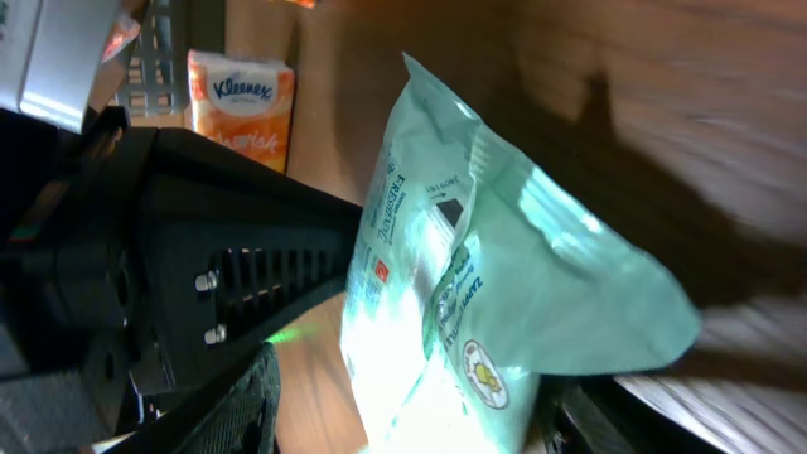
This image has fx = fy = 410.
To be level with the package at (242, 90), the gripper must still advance 152 mm.
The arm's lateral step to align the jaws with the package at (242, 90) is 83 mm left.
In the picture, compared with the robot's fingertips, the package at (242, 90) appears higher.
